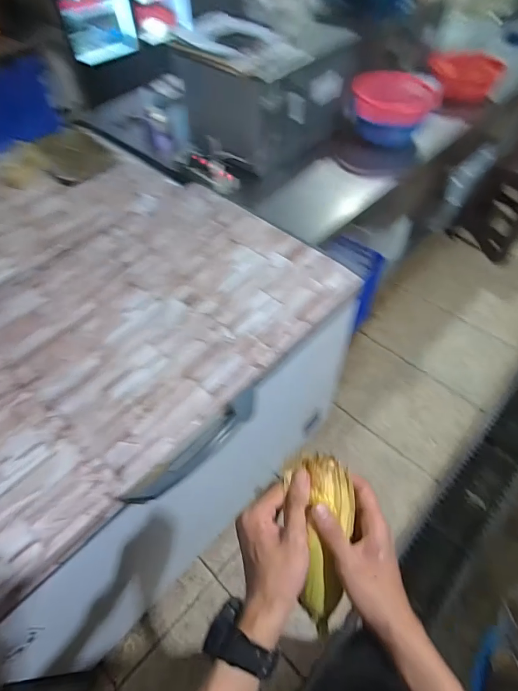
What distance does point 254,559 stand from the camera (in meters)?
0.366

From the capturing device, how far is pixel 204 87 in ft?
3.575

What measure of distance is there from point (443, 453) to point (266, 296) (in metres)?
1.067

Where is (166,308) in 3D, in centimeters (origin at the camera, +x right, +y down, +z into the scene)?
(-21.4, -8.6, 91.3)

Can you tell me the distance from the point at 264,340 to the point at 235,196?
20.63 inches

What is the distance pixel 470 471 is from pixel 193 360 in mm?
1290

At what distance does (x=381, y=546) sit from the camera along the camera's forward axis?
37.7 centimetres

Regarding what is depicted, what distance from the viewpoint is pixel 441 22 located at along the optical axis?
1.602 meters

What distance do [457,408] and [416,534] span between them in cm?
51.8

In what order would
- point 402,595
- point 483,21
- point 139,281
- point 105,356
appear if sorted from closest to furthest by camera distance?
point 402,595
point 105,356
point 139,281
point 483,21

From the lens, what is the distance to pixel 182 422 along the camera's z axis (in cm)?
74.3

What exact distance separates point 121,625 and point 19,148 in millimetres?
1506

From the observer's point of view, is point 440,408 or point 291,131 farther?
point 440,408

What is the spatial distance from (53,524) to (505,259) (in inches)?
87.13

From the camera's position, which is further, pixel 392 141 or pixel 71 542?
pixel 392 141

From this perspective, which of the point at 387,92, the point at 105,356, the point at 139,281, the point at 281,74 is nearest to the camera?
the point at 105,356

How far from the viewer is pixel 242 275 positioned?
3.157ft

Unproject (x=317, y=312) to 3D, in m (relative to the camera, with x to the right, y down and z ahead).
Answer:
(0.136, -0.076, 0.913)

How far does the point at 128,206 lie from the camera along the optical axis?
3.714ft

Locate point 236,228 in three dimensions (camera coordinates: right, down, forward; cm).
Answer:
(-6.2, -31.7, 106.4)

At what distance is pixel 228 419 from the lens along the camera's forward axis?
81.5 centimetres

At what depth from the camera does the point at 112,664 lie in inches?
45.61

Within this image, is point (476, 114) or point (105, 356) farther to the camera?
point (476, 114)
